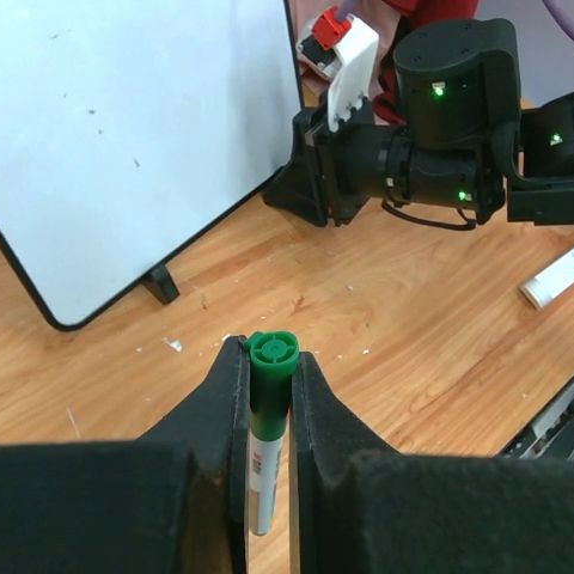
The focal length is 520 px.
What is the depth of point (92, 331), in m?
0.394
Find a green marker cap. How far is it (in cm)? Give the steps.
Location: (272, 347)
Edge pixels: (270, 331), (278, 438)
Apparent size = √((278 − 270)² + (438 − 331)²) = 107 px
Physical size ≈ 2.7 cm
Depth = focal length × physical size ÷ apparent size = 520 × 2.7 ÷ 107 = 13.1 cm
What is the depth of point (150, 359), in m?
0.397
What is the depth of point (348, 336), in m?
0.458
